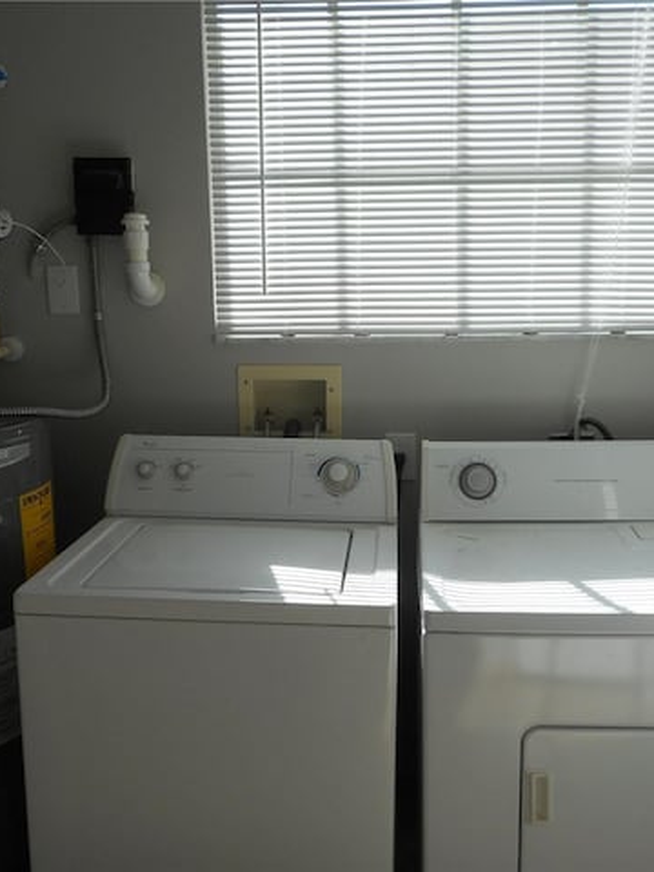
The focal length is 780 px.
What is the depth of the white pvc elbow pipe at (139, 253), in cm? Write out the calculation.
Edges: (129, 213), (152, 306)
Physical size ≈ 24.2 cm
Apparent size = √((152 - 129)² + (306 - 213)²) = 96 px
Depth = focal length · physical size / apparent size = 780 · 24.2 / 96 = 196.6 cm
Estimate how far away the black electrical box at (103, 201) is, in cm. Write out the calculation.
Edges: (103, 156), (103, 236)
Physical size ≈ 19.9 cm
Apparent size = 236 - 156 = 80 px
Depth = focal length · physical size / apparent size = 780 · 19.9 / 80 = 194.0 cm
